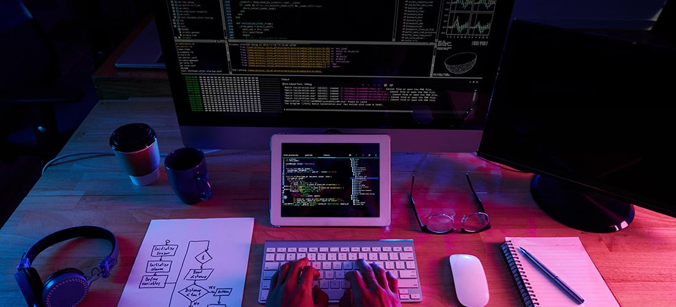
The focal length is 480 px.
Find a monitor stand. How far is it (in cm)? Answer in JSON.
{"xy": [581, 205], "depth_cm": 97.1}
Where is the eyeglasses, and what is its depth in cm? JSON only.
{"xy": [448, 219], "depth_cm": 96.1}
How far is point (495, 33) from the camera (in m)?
0.871
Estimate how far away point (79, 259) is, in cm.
86.7
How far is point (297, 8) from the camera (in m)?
0.845
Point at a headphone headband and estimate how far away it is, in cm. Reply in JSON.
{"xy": [73, 236], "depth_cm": 90.1}
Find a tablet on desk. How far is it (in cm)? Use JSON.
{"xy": [329, 180], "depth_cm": 93.2}
